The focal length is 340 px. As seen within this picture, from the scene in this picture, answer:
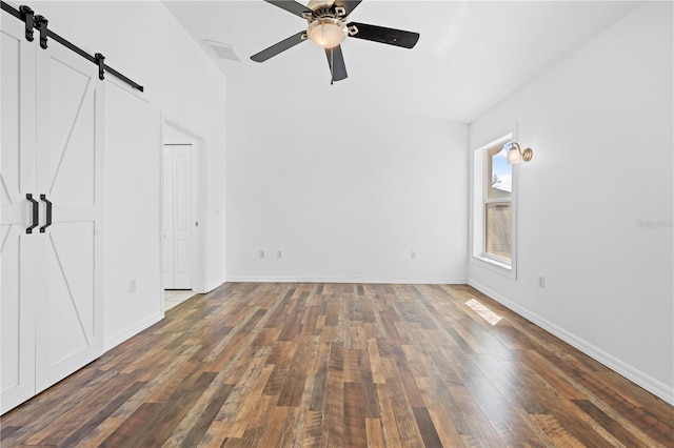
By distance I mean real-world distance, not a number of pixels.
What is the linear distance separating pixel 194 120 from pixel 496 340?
13.7ft

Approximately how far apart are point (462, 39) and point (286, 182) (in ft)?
10.8

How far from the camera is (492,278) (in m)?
4.54

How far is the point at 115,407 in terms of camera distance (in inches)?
75.5

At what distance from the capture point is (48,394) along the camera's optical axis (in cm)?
206

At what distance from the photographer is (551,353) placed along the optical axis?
2697mm

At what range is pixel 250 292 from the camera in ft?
15.6

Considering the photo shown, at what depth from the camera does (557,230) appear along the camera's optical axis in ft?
10.4

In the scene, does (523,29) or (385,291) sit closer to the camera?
(523,29)

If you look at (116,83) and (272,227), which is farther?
(272,227)

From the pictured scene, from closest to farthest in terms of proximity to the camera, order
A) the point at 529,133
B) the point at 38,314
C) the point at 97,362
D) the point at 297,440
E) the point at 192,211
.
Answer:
the point at 297,440, the point at 38,314, the point at 97,362, the point at 529,133, the point at 192,211

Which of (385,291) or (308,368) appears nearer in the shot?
(308,368)

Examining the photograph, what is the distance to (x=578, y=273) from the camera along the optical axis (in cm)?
288

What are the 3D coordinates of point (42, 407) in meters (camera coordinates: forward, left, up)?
(1.92, 1.65, -1.03)

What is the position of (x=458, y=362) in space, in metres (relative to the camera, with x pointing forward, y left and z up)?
(2.53, -0.90, -1.02)

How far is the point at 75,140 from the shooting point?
2389 mm

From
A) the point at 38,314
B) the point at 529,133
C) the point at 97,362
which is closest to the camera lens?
the point at 38,314

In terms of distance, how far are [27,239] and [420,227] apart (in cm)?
469

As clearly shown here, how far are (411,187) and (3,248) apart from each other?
4.76 m

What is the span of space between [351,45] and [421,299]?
3.12 meters

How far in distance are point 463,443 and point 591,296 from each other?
1.86m

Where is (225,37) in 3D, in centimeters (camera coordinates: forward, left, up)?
(399, 129, 217)

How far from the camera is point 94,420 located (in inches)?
71.0
